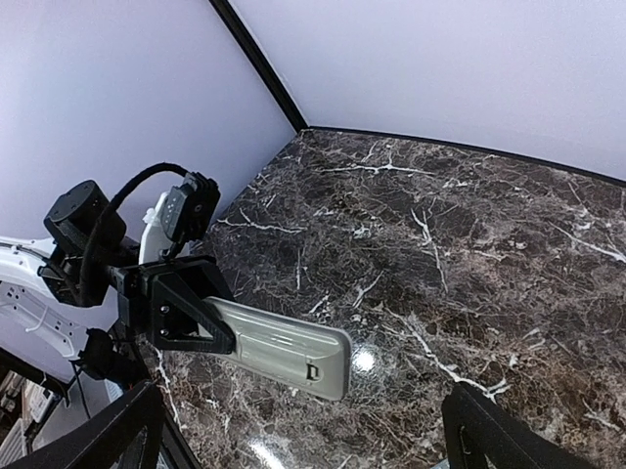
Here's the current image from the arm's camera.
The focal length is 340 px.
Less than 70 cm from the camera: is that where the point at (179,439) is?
Yes

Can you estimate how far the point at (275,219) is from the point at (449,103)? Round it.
Approx. 42 cm

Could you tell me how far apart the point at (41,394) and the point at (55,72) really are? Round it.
Approx. 88 cm

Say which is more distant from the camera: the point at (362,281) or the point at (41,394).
The point at (41,394)

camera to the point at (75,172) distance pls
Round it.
Approx. 61 cm

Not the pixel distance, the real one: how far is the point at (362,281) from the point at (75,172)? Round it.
Approx. 63 cm

